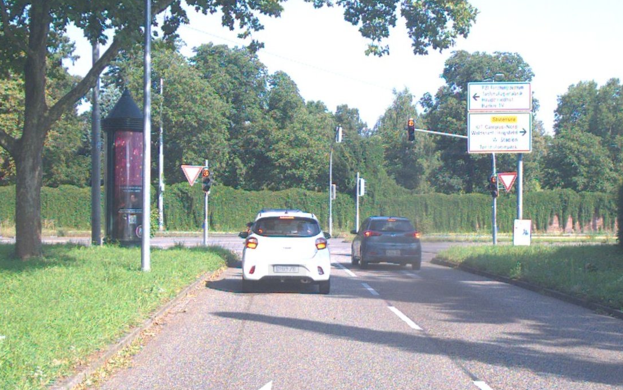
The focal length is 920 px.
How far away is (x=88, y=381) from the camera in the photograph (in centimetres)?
802

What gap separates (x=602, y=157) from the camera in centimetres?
7688

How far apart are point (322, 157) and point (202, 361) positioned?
62757 millimetres

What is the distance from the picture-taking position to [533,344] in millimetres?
10970

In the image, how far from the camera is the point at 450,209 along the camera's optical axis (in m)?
71.4

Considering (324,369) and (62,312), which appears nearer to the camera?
(324,369)

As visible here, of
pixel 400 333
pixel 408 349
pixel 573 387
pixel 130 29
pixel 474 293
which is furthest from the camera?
pixel 130 29

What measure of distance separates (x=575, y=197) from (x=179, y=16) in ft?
179

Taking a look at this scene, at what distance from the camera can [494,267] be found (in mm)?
23871

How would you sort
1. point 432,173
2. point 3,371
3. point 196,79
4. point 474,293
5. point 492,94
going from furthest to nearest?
point 432,173 > point 196,79 > point 492,94 > point 474,293 > point 3,371

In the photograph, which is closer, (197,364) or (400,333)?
(197,364)

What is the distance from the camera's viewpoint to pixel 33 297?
40.8 feet

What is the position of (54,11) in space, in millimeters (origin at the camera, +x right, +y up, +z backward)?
(-5552, 3774, -20090)

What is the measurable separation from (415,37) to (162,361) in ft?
55.6

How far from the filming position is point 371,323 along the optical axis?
12.8m

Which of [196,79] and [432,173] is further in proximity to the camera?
[432,173]

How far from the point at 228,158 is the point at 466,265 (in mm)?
45444

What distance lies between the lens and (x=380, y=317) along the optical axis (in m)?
13.6

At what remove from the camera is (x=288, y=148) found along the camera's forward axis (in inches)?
2846

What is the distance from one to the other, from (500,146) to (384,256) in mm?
8614

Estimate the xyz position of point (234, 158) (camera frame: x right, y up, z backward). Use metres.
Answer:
(-6.27, 2.80, -74.79)

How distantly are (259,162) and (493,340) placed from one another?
65.5 m

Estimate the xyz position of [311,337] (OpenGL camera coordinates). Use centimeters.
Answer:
(0, -167, -1136)
